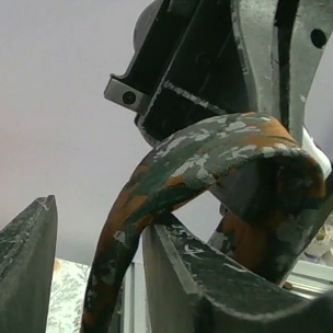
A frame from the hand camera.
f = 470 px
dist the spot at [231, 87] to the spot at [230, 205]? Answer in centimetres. Around 5.7 centimetres.
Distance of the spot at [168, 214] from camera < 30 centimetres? Yes.
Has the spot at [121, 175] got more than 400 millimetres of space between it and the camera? Yes.
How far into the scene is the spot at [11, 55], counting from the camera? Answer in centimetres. Around 74.8 centimetres.
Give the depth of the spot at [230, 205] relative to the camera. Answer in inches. Around 5.7 inches.
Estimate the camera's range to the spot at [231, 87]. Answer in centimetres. Around 18.4 centimetres.
